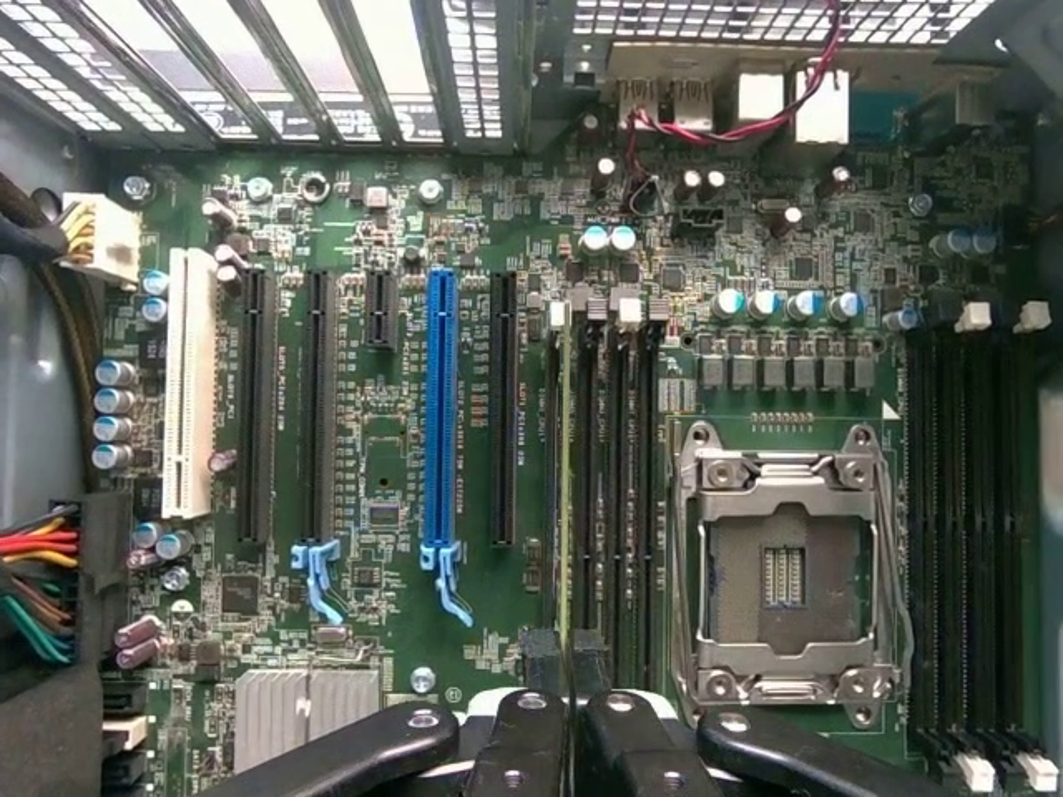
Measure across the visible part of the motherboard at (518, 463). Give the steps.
Real span: about 31.9 cm
Edges: (107, 477), (1035, 447)
Apparent span = sqrt((1035 - 107)^2 + (477 - 447)^2) = 928 px
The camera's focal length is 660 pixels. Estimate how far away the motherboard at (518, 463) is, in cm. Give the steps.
Distance = focal length * real span / apparent span = 660 * 31.9 / 928 = 22.7 cm
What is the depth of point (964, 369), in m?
0.23
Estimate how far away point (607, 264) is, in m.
0.23
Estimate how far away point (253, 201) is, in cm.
22.3
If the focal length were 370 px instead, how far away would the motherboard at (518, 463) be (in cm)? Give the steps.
Distance = focal length * real span / apparent span = 370 * 31.9 / 928 = 12.7 cm
